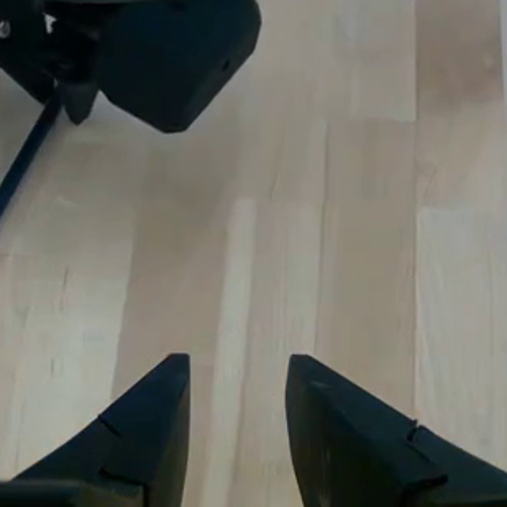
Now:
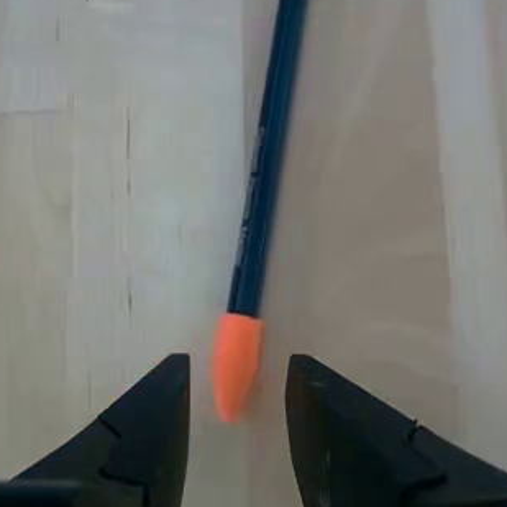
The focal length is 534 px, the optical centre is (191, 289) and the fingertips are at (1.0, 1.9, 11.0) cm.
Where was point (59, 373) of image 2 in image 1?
[6, 426]
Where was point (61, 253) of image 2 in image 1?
[18, 341]
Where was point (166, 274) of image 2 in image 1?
[76, 358]
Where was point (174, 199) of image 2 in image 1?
[85, 318]
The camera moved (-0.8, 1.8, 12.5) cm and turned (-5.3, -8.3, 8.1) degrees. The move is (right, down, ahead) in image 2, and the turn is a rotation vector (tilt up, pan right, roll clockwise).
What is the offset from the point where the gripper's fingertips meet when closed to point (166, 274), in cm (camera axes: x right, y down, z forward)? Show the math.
Match in image 1: (76, 358)
Lens distortion: small
Corrected for the turn = (76, 358) rotated by (5.3, 8.3, -8.1) degrees = (163, 317)
Shift in y = 317 − 274 = 43 px
Pixels from centre = 317 − 289 = 28 px
Depth = (focal length × move down − pixels from centre × move ahead) / shift = (534 × 1.8 − 28 × 12.5) / 43 = (961.2 − 350) / 43 = 611.2 / 43 = 14.2 cm
Right of the camera = (x − centre x) × depth / focal length = (166 − 191) × 14.2 / 534 = -0.7 cm
Down from the camera = (y − centre y) × depth / focal length = (274 − 289) × 14.2 / 534 = -0.4 cm
Offset = (right, down, depth) − fingertips = (-0.7, -0.4, 14.2) − (1.0, 1.9, 11.0) = (-1.7, -2.3, 3.2) cm
Between the fingers? no
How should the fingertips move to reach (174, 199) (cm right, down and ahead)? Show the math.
Match in image 1: (85, 318)
Lens distortion: small
Corrected for the turn = (85, 318) rotated by (5.3, 8.3, -8.1) degrees = (165, 278)
Shift in y = 278 − 199 = 79 px
Pixels from centre = 278 − 289 = -11 px
Depth = (focal length × move down − pixels from centre × move ahead) / shift = (534 × 1.8 − (-11) × 12.5) / 79 = (961.2 − (-137.5)) / 79 = 1098.7 / 79 = 13.9 cm
Right of the camera = (x − centre x) × depth / focal length = (174 − 191) × 13.9 / 534 = -0.4 cm
Down from the camera = (y − centre y) × depth / focal length = (199 − 289) × 13.9 / 534 = -2.3 cm
Offset = (right, down, depth) − fingertips = (-0.4, -2.3, 13.9) − (1.0, 1.9, 11.0) = (-1.4, -4.2, 2.9) cm
Between the fingers? no
